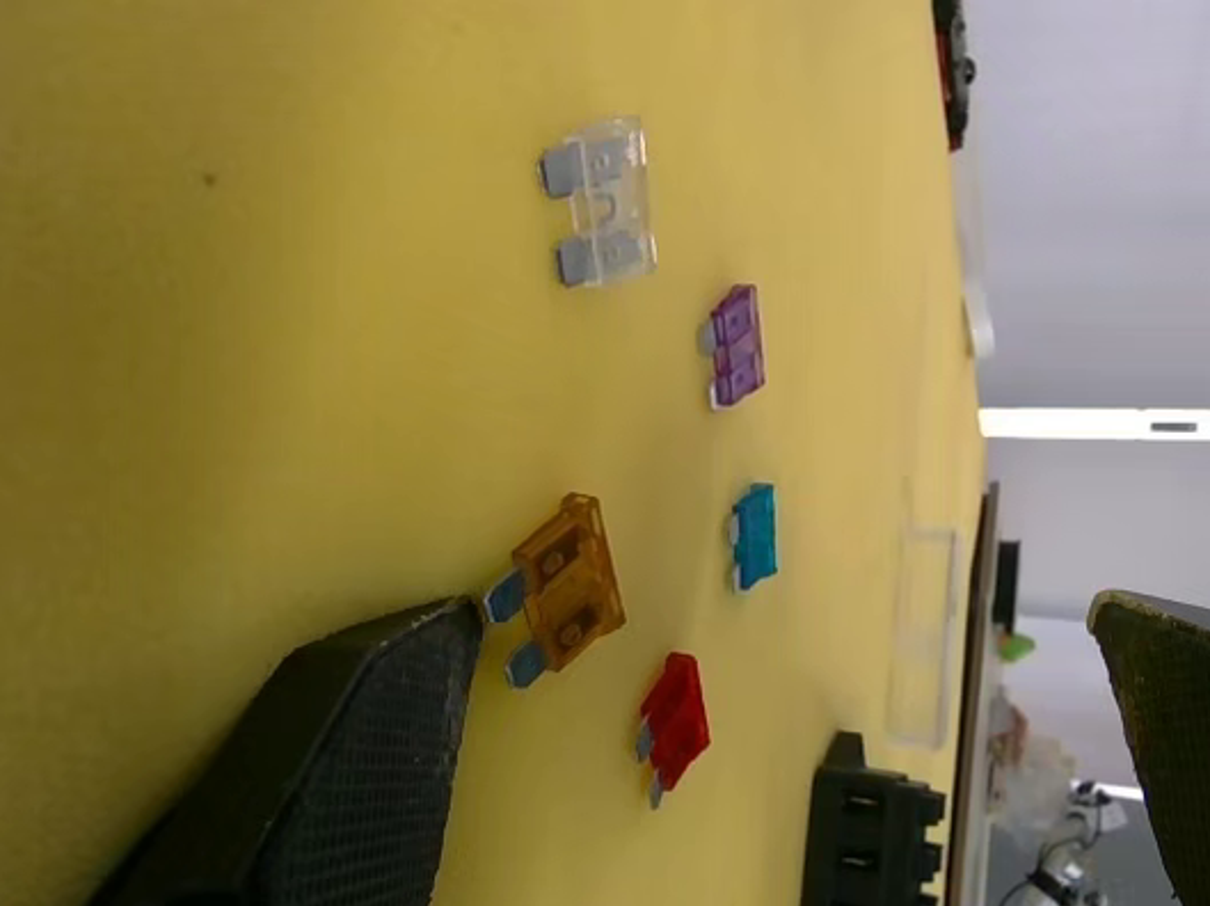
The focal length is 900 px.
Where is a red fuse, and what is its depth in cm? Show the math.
Position in the image: (673, 714)
Edges: (672, 653), (672, 788)
Span in the image = 788 - 653 = 135 px
Real span ≈ 2.1 cm
Distance = focal length * real span / span in the image = 900 * 2.1 / 135 = 14.0 cm
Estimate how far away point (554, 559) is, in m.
0.105
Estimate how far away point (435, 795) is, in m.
0.079
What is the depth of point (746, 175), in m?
0.172
